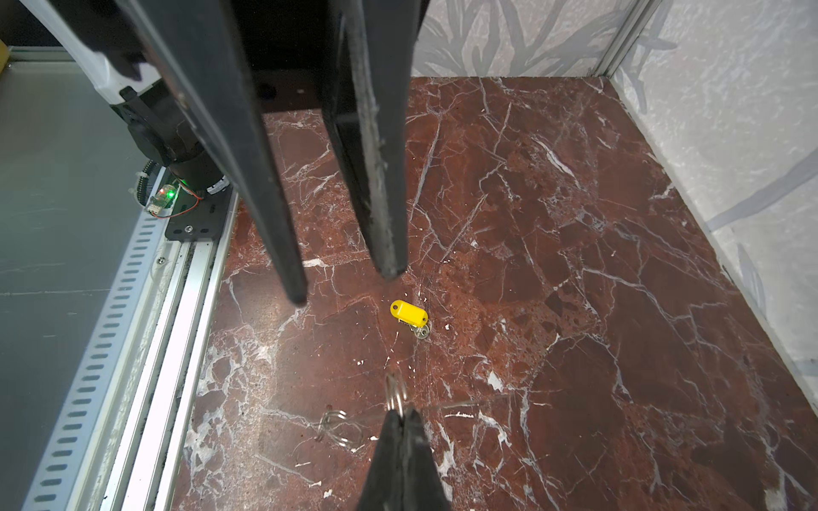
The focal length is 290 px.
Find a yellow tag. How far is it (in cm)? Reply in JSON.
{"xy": [407, 313], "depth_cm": 36.1}
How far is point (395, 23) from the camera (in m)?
0.06
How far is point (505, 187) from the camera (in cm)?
46.5
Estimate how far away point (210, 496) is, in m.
0.28
